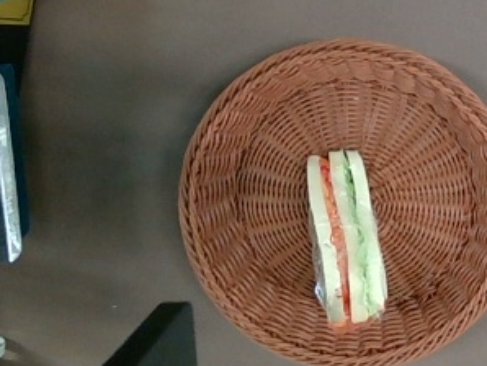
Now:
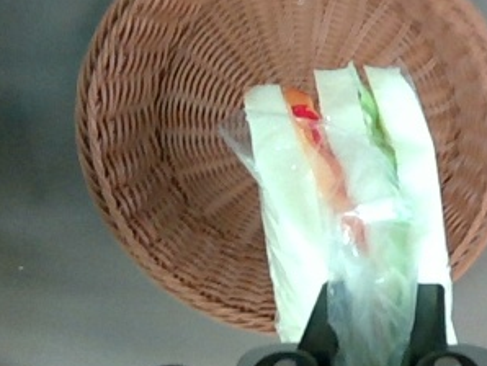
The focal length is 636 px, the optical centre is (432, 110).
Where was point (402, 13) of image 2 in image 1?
[433, 113]
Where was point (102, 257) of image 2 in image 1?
[181, 300]
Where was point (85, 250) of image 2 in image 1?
[168, 294]
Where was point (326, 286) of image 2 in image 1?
moved
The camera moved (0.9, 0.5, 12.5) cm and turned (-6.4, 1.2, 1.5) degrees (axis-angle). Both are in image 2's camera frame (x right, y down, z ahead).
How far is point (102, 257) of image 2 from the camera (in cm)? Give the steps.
Match in image 1: (181, 300)
Lens distortion: small
With the camera's turn undone = (181, 300) rotated by (6.4, -1.2, -1.5) degrees = (177, 233)
Parallax in x = 177 - 102 = 75 px
Pixels from centre = 177 - 432 = -255 px
Depth = (focal length * move right - pixels from centre * move ahead) / parallax = (636 * 0.9 - (-255) * 12.5) / 75 = (572.4 - (-3187.5)) / 75 = 3759.9 / 75 = 50.1 cm
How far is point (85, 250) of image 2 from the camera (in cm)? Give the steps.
Match in image 1: (168, 294)
Lens distortion: small
With the camera's turn undone = (168, 294) rotated by (6.4, -1.2, -1.5) degrees = (163, 227)
Parallax in x = 163 - 85 = 78 px
Pixels from centre = 163 - 432 = -269 px
Depth = (focal length * move right - pixels from centre * move ahead) / parallax = (636 * 0.9 - (-269) * 12.5) / 78 = (572.4 - (-3362.5)) / 78 = 3934.9 / 78 = 50.4 cm
